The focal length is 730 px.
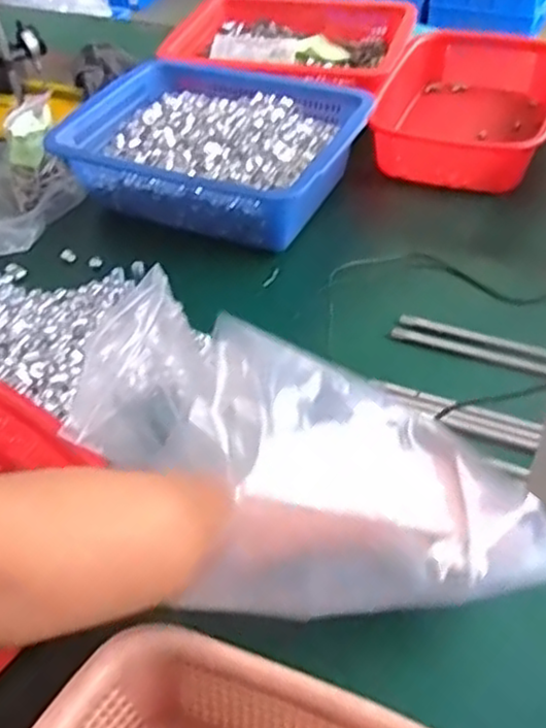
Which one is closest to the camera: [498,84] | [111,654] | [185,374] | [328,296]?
[111,654]

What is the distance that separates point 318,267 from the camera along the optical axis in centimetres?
73.7

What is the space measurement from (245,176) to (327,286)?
5.82 inches

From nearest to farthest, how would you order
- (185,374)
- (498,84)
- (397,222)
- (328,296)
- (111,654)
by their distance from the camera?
1. (111,654)
2. (185,374)
3. (328,296)
4. (397,222)
5. (498,84)

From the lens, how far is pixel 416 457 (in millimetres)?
420

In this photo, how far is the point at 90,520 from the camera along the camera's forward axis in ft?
1.192

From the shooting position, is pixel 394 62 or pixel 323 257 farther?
pixel 394 62

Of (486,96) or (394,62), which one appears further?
(486,96)

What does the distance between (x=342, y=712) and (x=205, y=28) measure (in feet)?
2.980

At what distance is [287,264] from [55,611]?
18.54 inches

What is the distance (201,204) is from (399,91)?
13.65 inches

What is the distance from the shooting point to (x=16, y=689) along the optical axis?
47.2cm

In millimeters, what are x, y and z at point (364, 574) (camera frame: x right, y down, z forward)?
(50, 114, 407)

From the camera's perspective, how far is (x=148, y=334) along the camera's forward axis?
1.509ft

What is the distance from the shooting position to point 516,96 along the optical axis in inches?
38.50

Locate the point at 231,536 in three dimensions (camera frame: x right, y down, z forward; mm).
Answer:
(-22, 89, 389)

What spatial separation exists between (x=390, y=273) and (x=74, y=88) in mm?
564

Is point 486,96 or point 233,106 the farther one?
point 486,96

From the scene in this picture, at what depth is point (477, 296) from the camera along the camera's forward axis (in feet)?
2.370

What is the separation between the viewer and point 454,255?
0.762m

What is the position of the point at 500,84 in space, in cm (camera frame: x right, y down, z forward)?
(31.1, -38.3, 97.9)

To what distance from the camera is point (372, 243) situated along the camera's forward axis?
2.514 ft

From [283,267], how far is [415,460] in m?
0.379
